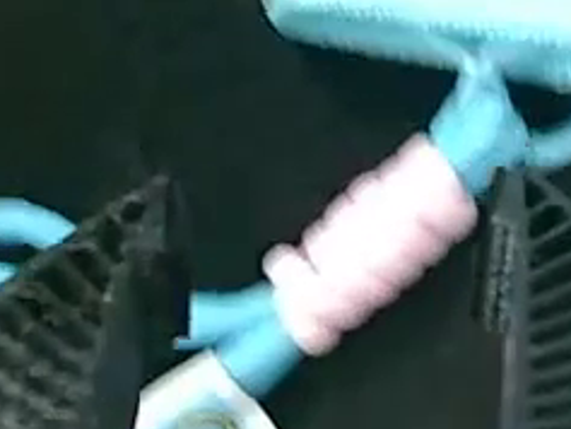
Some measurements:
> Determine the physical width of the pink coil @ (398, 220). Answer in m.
0.017 m
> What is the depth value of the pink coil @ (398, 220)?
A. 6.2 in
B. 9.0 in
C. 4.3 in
A.
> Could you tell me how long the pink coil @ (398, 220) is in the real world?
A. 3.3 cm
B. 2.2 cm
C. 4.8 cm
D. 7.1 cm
A.
